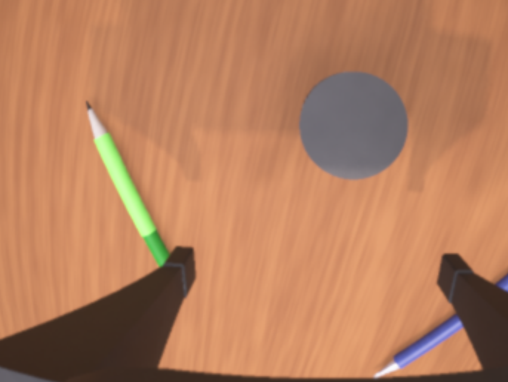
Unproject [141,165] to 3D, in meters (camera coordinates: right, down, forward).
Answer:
(-0.055, -0.013, 0.182)

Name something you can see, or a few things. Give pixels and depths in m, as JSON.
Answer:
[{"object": "cylinder", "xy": [352, 125], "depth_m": 0.144}, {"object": "pen", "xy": [128, 188], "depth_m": 0.179}]

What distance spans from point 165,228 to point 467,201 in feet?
0.490

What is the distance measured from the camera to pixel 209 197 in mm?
183

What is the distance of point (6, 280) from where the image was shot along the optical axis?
21.9cm

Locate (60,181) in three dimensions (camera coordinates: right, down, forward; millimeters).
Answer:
(-105, -6, 191)

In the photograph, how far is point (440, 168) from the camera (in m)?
0.164

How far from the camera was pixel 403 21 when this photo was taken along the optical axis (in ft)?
0.484

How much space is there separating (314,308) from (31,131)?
0.179 meters

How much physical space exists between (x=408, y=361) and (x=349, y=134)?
0.132 metres

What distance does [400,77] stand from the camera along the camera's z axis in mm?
155

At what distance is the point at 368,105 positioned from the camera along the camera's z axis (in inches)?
5.56

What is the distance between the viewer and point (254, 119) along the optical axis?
0.169 meters

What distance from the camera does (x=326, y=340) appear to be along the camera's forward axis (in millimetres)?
198

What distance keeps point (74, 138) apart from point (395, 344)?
205 millimetres
